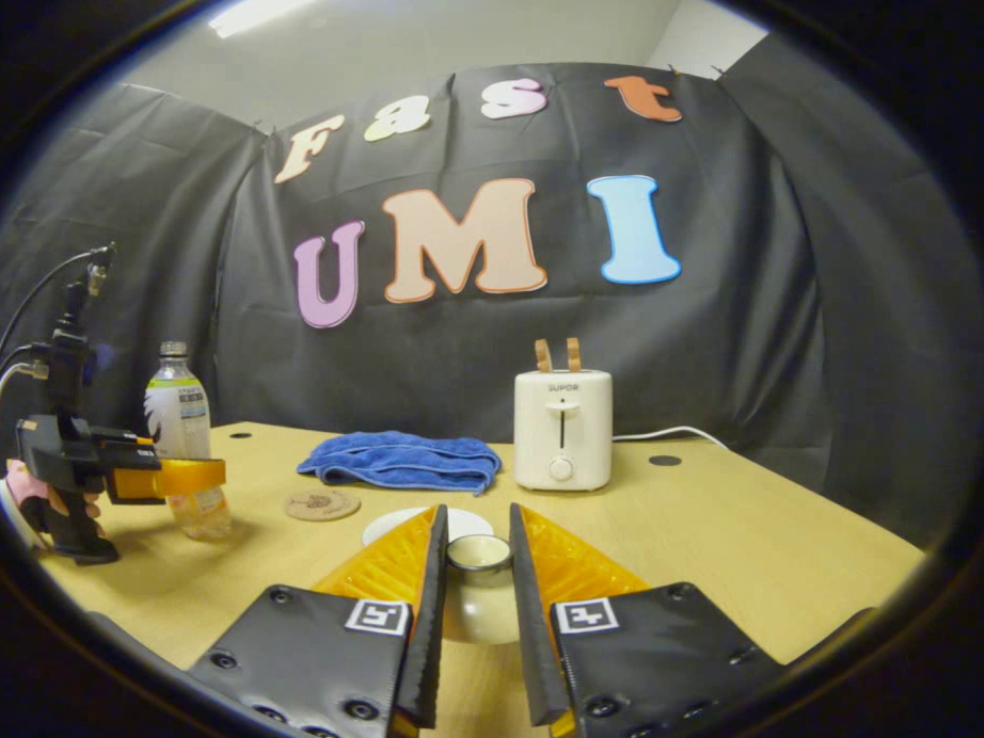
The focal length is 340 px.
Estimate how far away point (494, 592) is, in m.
0.10
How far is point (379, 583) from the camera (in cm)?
8.0
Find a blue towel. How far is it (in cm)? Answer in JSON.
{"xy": [393, 460], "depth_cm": 49.0}
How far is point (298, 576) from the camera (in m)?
0.21
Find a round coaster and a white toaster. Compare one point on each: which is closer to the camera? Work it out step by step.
Round coaster: pixel (313, 504), depth ≈ 36.4 cm
White toaster: pixel (564, 401), depth ≈ 42.1 cm
Comparison: 36.4 < 42.1
Closer: round coaster
